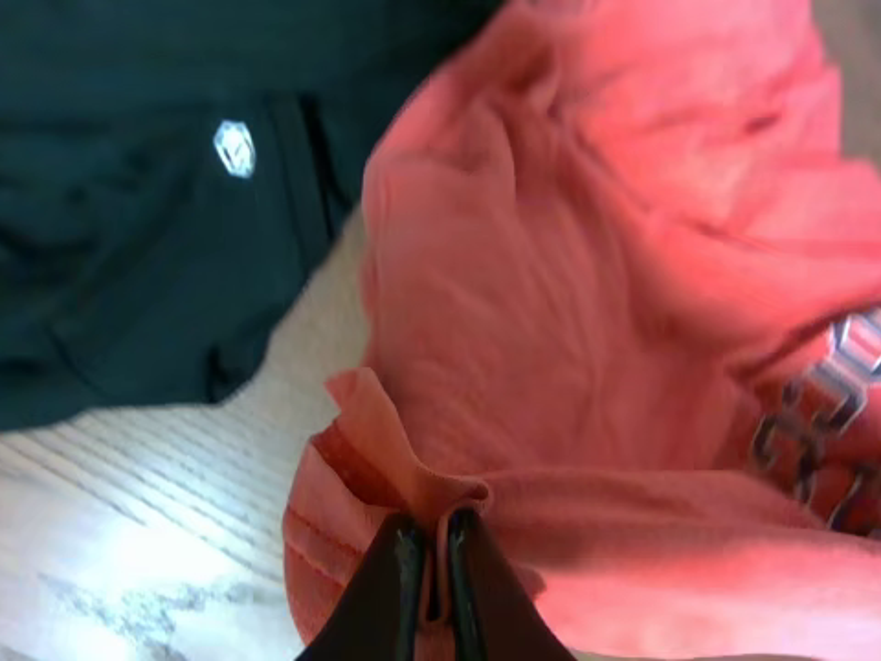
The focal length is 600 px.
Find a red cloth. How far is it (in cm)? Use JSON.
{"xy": [680, 349], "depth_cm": 29.4}
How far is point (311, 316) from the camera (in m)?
0.282
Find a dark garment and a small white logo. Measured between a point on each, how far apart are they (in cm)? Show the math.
Dark garment: pixel (76, 272), depth ~ 24.1 cm
Small white logo: pixel (232, 138), depth ~ 24.7 cm
Gap in the image plane ~ 8.4 cm
Depth gap = 24.7 - 24.1 = 0.6 cm
Distance = sqrt(gap in the image plane**2 + depth gap**2) = sqrt(8.4**2 + 0.6**2) = 8.4 cm
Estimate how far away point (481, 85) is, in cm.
28.2
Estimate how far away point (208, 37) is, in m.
0.272
